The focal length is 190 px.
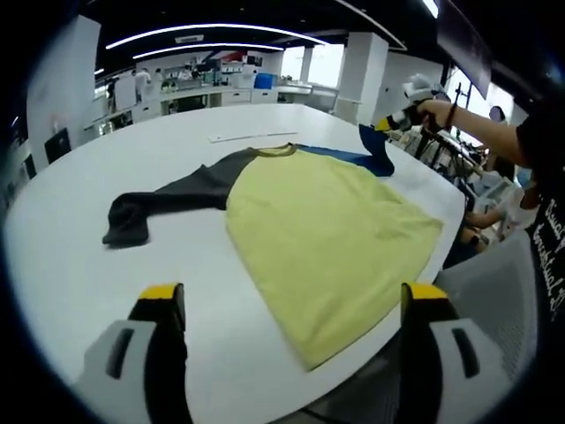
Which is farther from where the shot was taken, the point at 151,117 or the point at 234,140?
the point at 151,117

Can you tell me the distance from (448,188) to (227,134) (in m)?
0.80

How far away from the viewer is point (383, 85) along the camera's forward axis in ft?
12.77

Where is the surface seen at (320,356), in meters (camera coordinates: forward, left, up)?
(0.135, -0.029, -0.141)

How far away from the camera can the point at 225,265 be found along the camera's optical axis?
20.6cm

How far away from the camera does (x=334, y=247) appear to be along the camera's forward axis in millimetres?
245

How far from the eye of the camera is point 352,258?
0.23m

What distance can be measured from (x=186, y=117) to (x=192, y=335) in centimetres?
92.9

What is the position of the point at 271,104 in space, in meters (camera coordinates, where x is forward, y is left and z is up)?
(1.064, 0.123, 0.664)

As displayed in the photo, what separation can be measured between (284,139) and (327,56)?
6.03 m

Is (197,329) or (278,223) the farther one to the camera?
(278,223)

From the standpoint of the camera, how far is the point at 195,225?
0.24 metres

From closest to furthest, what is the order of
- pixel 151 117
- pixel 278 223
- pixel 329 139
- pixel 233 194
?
pixel 278 223
pixel 233 194
pixel 329 139
pixel 151 117

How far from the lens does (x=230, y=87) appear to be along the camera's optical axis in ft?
7.02

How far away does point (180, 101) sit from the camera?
92.12 inches

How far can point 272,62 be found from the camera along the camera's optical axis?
528.8cm

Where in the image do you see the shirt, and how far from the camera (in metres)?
(327,234), 0.263 metres

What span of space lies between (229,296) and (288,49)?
7773 mm
